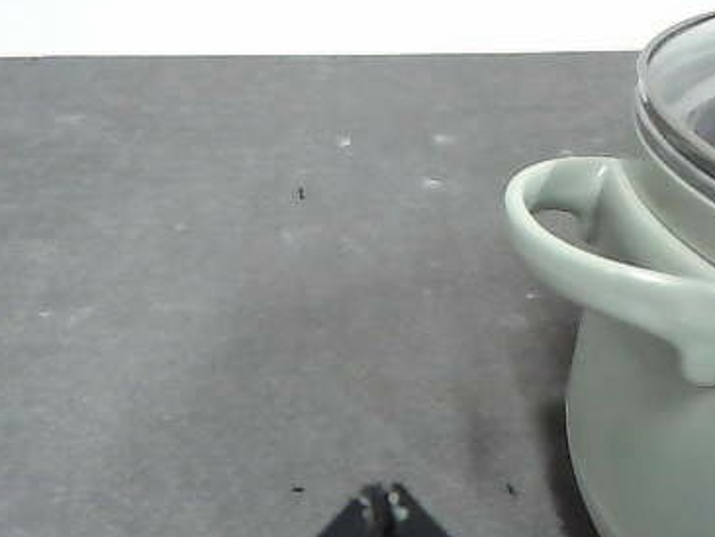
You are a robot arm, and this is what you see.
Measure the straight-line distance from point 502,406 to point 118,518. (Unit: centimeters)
14.9 cm
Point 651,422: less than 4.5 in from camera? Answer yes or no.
No
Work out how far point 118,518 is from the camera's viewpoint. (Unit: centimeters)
29.5 cm
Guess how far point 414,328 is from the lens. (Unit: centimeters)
39.5 cm
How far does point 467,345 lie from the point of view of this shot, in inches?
15.0 in
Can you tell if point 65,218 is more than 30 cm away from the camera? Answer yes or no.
Yes
